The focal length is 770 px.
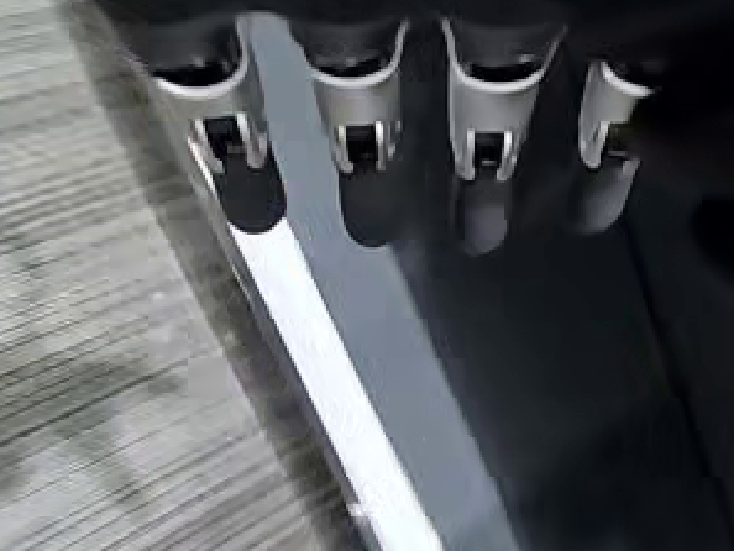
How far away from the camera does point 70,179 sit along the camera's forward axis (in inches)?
25.46

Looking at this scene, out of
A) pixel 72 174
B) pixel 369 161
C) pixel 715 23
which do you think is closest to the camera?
pixel 715 23

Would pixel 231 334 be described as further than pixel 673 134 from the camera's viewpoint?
Yes

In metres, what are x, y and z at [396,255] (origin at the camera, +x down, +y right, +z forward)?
(-0.013, 0.022, 0.554)

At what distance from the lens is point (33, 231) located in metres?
0.63

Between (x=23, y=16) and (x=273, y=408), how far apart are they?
0.34 metres

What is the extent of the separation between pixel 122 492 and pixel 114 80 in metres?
0.32

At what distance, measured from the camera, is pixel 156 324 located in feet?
2.13

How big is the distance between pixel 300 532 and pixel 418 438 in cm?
19.2

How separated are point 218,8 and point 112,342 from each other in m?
0.58

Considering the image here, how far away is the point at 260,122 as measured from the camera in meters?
0.15

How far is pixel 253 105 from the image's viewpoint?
0.468ft

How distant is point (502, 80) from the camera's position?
0.14 meters

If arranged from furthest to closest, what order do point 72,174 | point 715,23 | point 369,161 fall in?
point 72,174
point 369,161
point 715,23

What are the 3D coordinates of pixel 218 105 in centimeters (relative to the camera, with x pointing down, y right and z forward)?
(-2.7, -2.3, 13.8)

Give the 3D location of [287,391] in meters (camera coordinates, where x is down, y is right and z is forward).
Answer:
(0.101, -0.068, 0.684)

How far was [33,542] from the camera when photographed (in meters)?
0.58

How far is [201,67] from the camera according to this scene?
0.422ft

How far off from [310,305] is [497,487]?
0.19 meters

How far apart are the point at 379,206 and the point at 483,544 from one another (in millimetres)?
418

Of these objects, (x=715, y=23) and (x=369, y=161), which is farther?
(x=369, y=161)

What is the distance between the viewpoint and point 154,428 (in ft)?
2.07

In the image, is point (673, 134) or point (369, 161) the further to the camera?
point (369, 161)
